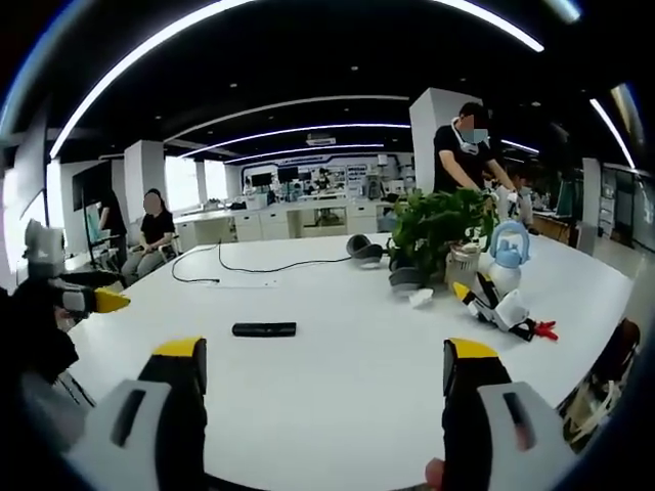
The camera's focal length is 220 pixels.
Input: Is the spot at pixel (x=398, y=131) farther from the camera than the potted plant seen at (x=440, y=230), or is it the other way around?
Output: The spot at pixel (x=398, y=131)
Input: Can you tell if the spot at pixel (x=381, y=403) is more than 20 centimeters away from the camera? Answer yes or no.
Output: Yes
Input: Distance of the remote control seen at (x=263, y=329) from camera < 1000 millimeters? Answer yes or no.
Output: Yes
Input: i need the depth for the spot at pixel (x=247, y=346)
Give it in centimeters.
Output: 39.8 centimeters
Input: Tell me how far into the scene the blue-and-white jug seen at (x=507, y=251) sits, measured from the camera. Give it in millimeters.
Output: 406 millimeters
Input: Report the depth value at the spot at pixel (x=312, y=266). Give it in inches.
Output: 31.8 inches
